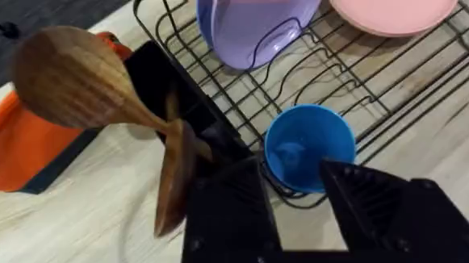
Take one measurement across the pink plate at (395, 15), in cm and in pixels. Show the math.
Real size ≈ 12.4 cm
Edge pixels: (342, 18), (445, 18)
Size in the image = 445 - 342 = 103 px
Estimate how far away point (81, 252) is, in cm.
36.9
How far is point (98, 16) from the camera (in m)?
1.454
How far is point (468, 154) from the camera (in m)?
0.386
